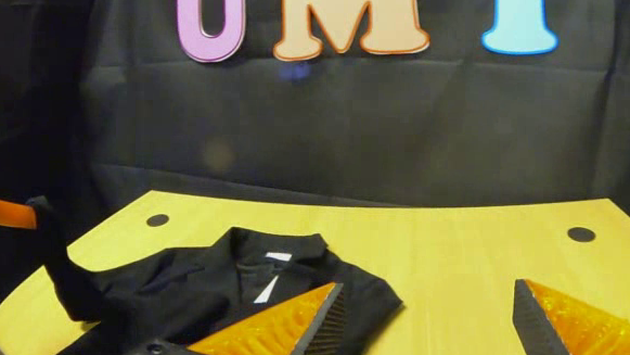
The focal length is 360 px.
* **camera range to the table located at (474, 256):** 0.504 meters
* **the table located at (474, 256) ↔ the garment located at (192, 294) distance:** 0.433 meters
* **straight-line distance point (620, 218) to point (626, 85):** 0.336 meters
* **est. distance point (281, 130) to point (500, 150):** 0.520 meters
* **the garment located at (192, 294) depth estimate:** 0.466 meters
